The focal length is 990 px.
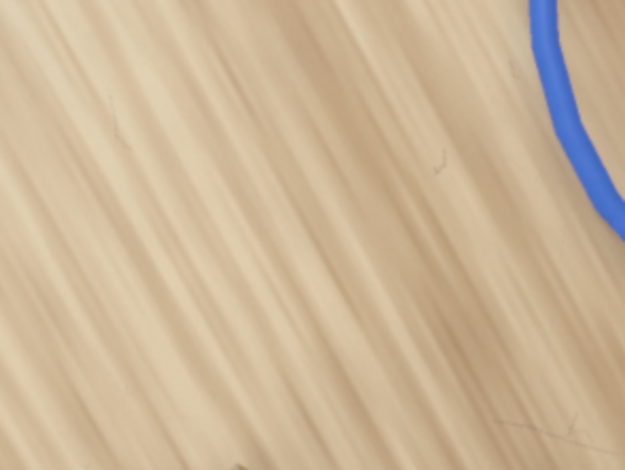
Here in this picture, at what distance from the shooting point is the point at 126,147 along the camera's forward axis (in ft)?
0.739

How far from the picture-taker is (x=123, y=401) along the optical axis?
22.4cm

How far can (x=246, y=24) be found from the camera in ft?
0.749

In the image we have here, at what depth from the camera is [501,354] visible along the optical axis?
234 millimetres

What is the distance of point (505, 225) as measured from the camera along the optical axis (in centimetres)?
23.5

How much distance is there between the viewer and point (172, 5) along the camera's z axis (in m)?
0.227

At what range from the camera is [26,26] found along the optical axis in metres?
0.223

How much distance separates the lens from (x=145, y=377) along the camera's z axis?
225 millimetres

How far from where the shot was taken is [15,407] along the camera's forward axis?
0.222 m
